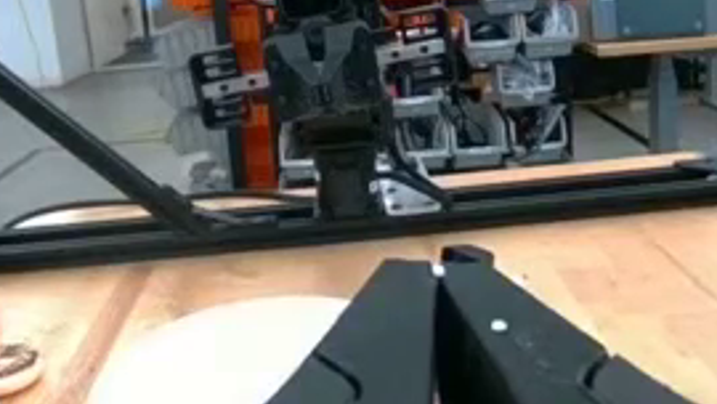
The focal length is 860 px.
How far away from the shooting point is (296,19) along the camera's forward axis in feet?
1.943

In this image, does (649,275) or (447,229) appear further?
(447,229)

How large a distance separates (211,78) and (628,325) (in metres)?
0.329

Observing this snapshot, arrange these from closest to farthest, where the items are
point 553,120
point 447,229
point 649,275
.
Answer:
point 649,275 → point 447,229 → point 553,120

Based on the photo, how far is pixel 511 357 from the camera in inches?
2.91

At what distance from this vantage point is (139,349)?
1.799 ft

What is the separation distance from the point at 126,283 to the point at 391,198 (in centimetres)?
24.6

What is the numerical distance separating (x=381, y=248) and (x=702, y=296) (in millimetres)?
259

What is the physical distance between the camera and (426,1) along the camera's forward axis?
2.139m

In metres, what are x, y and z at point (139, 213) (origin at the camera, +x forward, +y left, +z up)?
(0.831, 0.212, -0.010)

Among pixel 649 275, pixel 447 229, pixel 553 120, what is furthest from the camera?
pixel 553 120

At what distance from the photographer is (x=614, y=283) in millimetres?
620

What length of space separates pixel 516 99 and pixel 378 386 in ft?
7.102

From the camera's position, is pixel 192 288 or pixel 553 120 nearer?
pixel 192 288

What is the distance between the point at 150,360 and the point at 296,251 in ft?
0.747

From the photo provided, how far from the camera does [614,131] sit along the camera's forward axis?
366.3 centimetres

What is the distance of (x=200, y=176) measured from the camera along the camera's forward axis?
265.8 cm

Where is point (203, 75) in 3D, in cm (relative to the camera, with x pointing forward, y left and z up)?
(61.7, 11.3, 9.2)

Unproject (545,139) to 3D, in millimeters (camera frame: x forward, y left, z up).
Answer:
(2263, -490, 167)

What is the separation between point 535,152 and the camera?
2.221 m

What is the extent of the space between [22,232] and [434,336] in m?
0.792

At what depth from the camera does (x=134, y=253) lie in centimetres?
75.7
